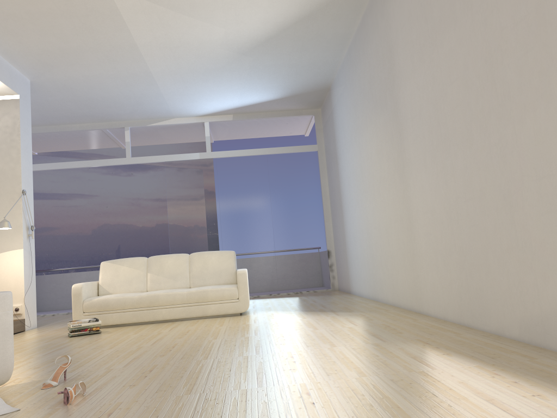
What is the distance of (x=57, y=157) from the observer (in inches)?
538

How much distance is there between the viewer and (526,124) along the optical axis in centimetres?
274

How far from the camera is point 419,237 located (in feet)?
15.1

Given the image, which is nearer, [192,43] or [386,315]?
[386,315]

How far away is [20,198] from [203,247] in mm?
3472

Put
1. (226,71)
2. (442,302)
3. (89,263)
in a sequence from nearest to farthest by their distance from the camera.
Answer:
(442,302) → (226,71) → (89,263)

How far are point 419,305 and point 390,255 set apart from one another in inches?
36.7

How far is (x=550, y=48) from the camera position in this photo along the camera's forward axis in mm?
2488

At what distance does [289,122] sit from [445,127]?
6444 mm

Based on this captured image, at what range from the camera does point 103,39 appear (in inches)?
239

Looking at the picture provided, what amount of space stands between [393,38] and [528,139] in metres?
2.56

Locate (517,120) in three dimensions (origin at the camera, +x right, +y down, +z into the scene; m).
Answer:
(1.40, -0.52, 2.83)

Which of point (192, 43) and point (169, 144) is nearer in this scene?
point (192, 43)

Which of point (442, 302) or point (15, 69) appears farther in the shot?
point (15, 69)

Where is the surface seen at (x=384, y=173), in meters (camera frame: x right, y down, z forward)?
(1.23, -0.41, 5.60)

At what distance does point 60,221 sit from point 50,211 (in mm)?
370

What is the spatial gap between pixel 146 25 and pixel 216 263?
3.16 meters

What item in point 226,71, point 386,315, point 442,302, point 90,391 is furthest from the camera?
point 226,71

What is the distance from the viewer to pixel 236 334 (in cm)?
437

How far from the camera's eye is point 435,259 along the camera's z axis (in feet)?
13.9

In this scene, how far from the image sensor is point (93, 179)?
1384 centimetres

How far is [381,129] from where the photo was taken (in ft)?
18.3

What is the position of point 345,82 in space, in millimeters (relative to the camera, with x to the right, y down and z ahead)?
(1003, -1903, 7258)
